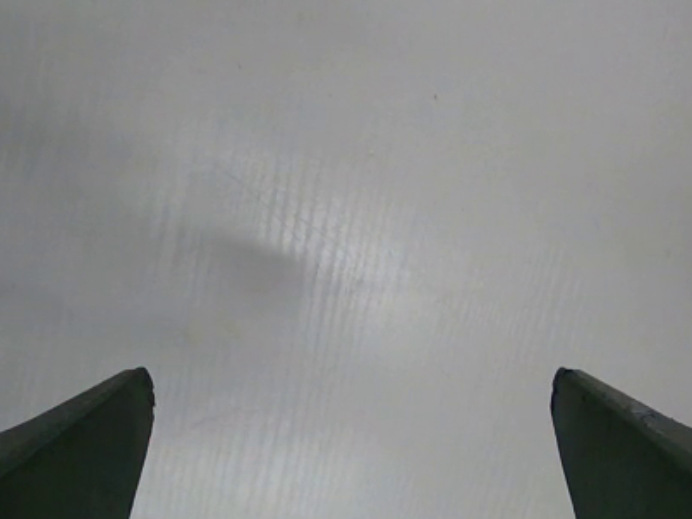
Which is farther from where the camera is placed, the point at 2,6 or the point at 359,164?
the point at 359,164

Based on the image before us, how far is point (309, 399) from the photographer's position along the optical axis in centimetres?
22.6

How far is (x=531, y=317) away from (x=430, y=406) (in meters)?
0.052

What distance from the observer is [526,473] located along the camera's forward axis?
261 mm

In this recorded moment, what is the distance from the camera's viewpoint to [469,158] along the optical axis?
0.236m

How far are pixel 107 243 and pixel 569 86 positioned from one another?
16.8 cm

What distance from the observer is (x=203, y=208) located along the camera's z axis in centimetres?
20.7

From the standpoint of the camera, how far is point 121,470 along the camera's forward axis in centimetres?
12.7

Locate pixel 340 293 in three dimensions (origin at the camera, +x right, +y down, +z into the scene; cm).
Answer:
(-0.2, 1.1, 22.5)

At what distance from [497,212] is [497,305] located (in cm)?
3.4

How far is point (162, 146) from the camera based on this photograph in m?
0.200

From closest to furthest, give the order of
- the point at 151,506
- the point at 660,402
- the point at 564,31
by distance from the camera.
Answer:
1. the point at 151,506
2. the point at 564,31
3. the point at 660,402

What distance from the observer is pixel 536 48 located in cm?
23.9

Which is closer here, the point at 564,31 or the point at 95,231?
the point at 95,231

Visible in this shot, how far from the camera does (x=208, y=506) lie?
21.9cm

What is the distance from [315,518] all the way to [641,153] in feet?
0.605

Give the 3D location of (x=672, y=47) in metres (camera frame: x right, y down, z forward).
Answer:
(0.125, -0.081, 0.260)

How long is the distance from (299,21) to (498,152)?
0.268 ft

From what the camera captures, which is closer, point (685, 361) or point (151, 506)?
point (151, 506)

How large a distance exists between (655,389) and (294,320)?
16.2 cm

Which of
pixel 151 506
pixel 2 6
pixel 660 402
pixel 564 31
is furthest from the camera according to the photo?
pixel 660 402

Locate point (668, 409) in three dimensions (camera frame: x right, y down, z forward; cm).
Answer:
(13.9, 6.5, 28.3)

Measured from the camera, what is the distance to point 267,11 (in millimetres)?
207
